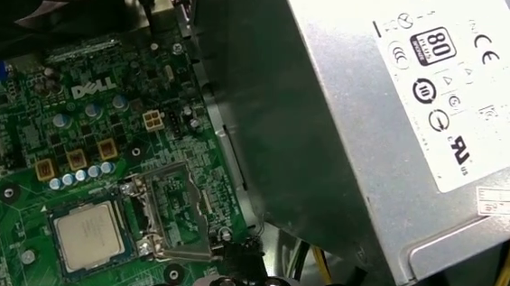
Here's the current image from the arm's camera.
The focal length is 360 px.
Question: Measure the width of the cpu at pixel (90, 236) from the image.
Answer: 3.2 centimetres

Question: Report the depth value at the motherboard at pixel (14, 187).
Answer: 20.6 centimetres

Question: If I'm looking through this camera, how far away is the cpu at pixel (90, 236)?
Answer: 20.0 centimetres

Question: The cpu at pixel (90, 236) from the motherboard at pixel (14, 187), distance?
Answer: 5.4 centimetres

